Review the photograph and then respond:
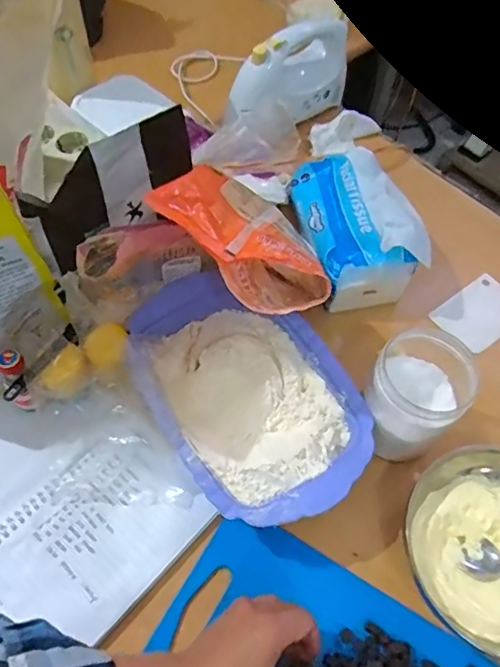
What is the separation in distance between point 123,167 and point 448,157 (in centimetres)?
169.7

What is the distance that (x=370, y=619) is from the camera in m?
0.475

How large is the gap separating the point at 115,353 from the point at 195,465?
0.141 m

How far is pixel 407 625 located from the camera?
0.474 m

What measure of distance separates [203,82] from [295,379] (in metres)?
0.580

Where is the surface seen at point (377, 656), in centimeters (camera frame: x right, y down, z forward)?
(10.8, 27.3, 45.1)

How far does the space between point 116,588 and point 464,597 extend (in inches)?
12.08

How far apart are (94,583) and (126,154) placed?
39.7 cm

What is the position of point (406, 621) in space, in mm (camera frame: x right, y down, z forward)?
(140, 257, 476)

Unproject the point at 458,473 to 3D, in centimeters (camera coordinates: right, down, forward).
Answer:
(20.0, 13.5, 51.3)

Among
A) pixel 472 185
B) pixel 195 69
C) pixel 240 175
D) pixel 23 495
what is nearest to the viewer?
pixel 23 495

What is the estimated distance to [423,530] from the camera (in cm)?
48.6

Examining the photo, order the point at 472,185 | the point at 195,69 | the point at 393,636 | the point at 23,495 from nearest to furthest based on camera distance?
1. the point at 393,636
2. the point at 23,495
3. the point at 195,69
4. the point at 472,185

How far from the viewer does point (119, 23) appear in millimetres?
923

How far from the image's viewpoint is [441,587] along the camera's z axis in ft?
1.524

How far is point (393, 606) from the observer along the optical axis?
19.07 inches

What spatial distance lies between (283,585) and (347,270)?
1.095 ft

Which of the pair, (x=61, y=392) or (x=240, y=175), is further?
(x=240, y=175)

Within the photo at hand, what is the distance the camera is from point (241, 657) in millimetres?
379

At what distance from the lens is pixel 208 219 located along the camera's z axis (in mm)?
457

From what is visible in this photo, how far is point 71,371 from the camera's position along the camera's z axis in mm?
521

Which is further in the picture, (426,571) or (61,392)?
(61,392)

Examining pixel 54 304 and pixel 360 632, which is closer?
pixel 360 632
